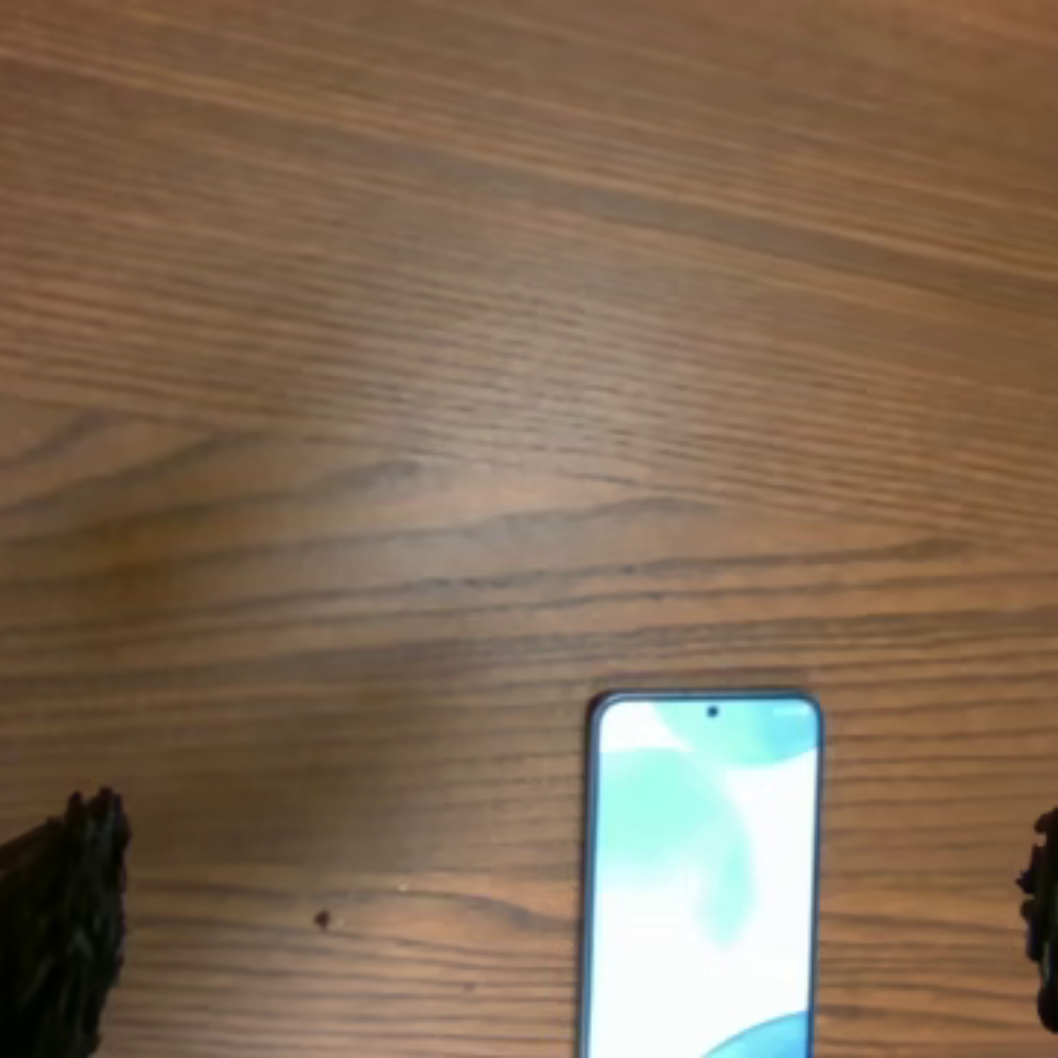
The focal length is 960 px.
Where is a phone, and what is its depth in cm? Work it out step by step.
Position in the image: (706, 753)
Endpoints: (586, 871), (815, 878)
Size in pixels = √((815 - 586)² + (878 - 871)²) = 229 px
Physical size ≈ 7.4 cm
Depth = focal length · physical size / size in pixels = 960 · 7.4 / 229 = 31.0 cm
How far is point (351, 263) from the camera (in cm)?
27.3
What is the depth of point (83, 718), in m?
0.254
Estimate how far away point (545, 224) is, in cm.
28.8
